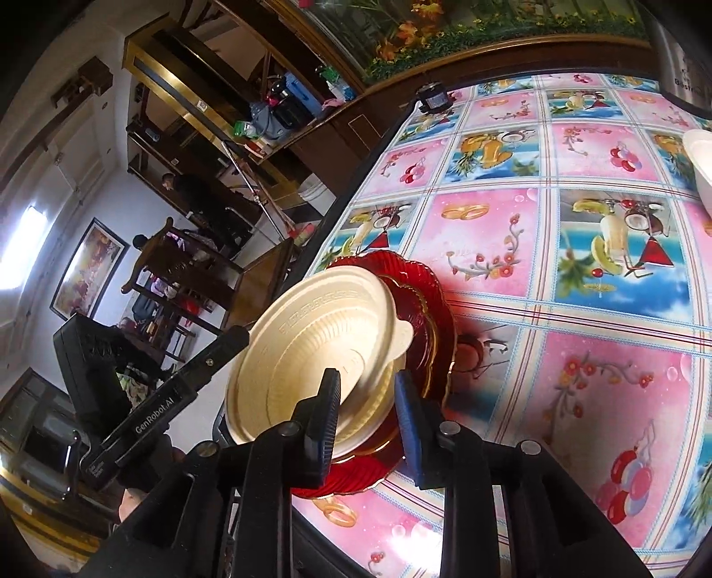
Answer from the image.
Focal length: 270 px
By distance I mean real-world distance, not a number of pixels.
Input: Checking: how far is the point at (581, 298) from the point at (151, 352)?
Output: about 394.7 cm
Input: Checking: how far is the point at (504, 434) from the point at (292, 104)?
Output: about 182.2 cm
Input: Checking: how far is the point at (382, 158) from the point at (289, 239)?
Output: about 82.7 cm
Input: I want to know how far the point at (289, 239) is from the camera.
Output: about 118.4 cm
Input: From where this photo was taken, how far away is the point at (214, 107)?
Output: about 140.2 cm
